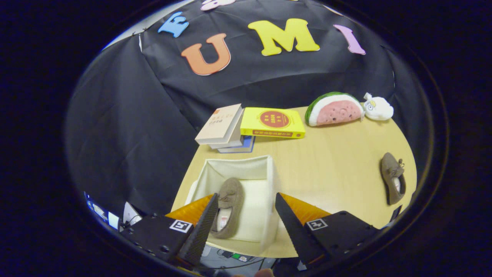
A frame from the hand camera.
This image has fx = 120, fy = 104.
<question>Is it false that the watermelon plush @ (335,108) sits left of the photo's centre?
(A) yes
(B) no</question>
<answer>(A) yes</answer>
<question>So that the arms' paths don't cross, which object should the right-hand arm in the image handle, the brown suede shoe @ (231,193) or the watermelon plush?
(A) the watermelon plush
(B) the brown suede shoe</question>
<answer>(A) the watermelon plush</answer>
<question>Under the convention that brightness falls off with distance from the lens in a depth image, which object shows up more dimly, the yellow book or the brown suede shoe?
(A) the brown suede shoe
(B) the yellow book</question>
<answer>(B) the yellow book</answer>
